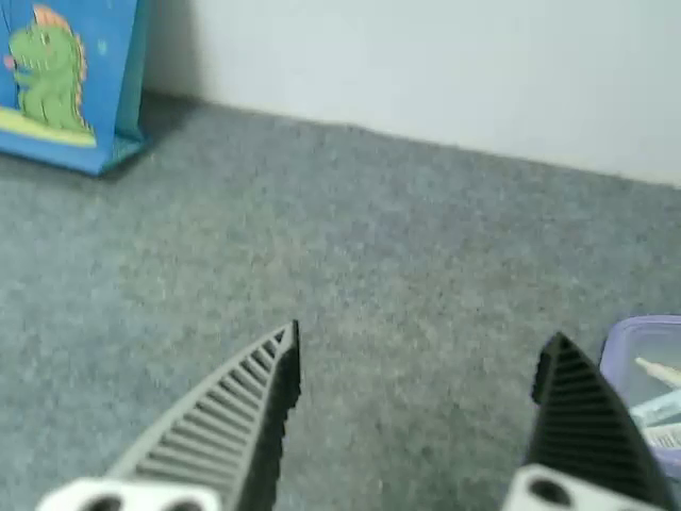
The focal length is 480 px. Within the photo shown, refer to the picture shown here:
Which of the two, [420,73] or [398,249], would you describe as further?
[420,73]

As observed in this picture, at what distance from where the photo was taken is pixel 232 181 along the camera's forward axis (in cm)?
43.6

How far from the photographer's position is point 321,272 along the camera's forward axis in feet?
1.217

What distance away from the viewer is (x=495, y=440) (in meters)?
0.292

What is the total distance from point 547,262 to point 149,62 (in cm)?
43.7

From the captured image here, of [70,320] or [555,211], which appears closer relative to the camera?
[70,320]

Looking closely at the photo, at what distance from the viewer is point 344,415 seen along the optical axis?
0.295 meters

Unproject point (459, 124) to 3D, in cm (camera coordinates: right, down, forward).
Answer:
(12.0, -13.2, 48.1)

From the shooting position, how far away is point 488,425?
11.74 inches

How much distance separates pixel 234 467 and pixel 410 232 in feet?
1.117

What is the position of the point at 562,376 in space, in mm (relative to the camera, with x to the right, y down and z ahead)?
(49, 27, 107)

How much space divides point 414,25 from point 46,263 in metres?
0.358

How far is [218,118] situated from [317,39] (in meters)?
0.131

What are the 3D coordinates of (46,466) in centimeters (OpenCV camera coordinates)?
(-16.0, 11.5, 26.3)

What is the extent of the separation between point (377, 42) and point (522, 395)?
0.325m

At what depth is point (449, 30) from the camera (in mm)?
423

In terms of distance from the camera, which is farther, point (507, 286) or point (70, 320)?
point (507, 286)

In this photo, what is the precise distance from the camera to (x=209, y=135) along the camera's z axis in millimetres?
481

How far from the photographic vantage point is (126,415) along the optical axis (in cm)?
28.5

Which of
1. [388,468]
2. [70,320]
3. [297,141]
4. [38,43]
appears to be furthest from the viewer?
[297,141]

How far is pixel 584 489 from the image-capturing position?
0.235 ft

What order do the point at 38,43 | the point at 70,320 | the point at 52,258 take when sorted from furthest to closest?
1. the point at 38,43
2. the point at 52,258
3. the point at 70,320

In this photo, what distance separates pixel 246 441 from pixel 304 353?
236 millimetres
